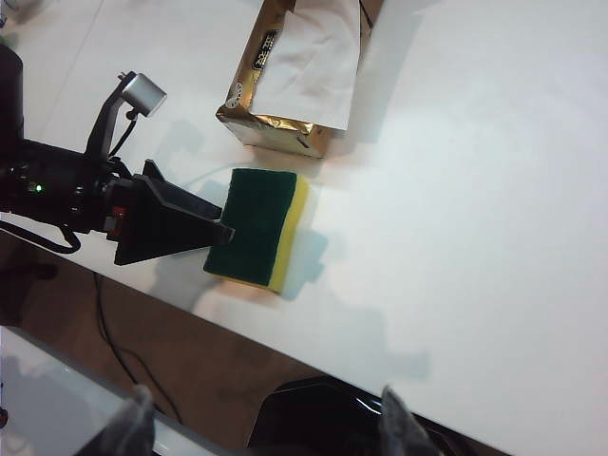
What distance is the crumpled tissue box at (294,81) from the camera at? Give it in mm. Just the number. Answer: 371
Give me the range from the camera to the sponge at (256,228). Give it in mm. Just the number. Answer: 381
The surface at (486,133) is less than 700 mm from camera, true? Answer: yes
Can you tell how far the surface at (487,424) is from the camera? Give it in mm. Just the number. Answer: 291
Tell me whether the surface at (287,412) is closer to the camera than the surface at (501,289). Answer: no
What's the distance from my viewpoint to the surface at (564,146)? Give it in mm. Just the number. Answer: 320
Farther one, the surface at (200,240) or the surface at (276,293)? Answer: surface at (276,293)
